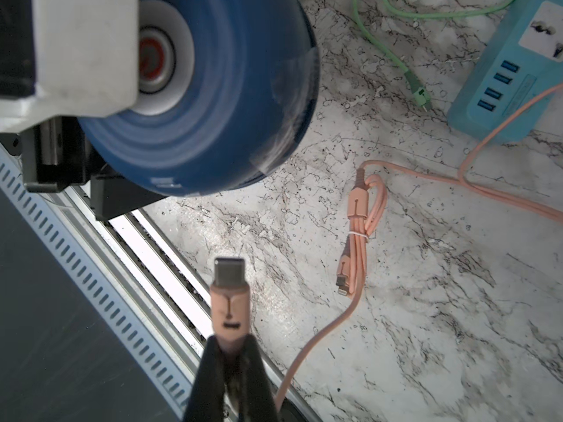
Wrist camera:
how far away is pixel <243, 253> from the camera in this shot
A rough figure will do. Approximately 13 inches.
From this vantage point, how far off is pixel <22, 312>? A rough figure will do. It's roughly 14 inches from the lens.
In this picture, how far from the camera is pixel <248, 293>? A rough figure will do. 3 inches, roughly.
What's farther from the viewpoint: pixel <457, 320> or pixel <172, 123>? Pixel <457, 320>, it's more distant.
